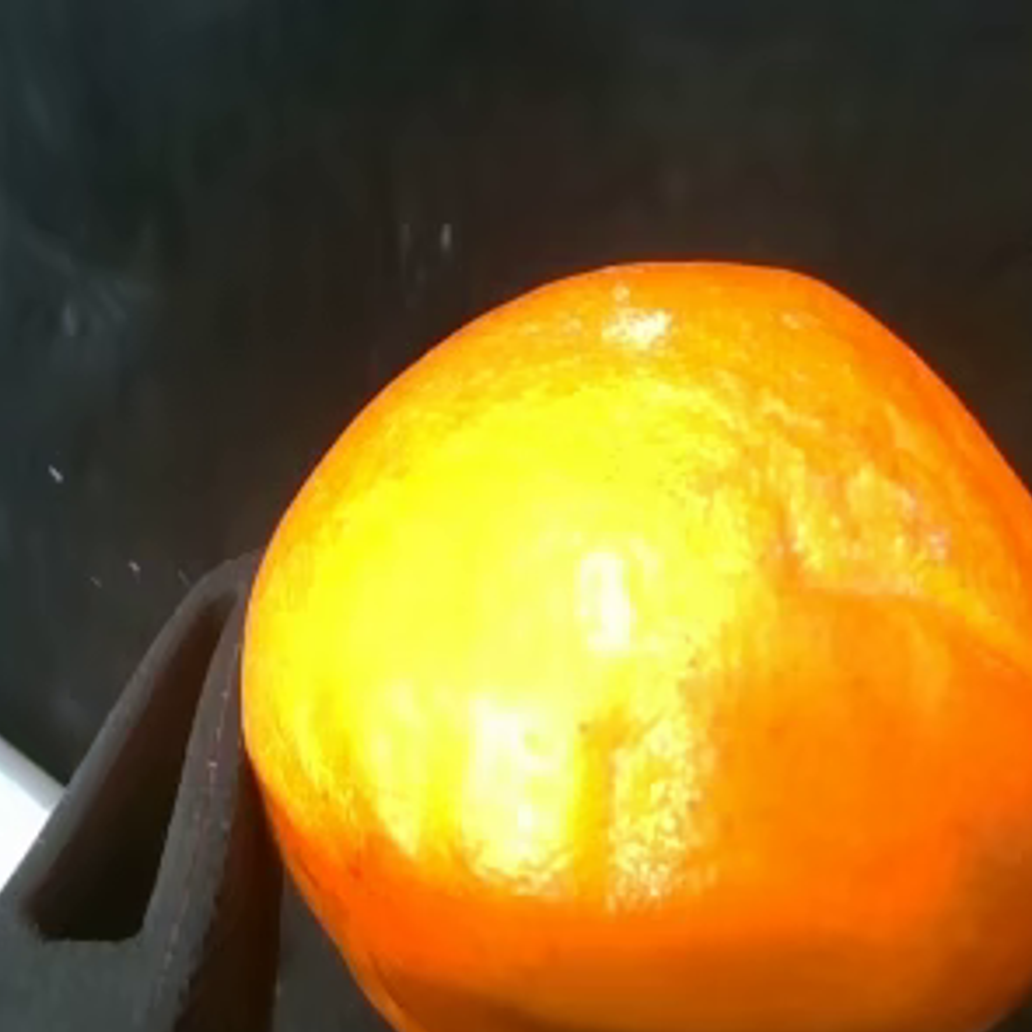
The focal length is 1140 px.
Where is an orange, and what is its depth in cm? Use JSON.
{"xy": [687, 736], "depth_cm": 7.1}
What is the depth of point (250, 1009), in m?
0.090
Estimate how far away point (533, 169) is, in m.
0.146
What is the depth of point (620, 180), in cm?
14.5
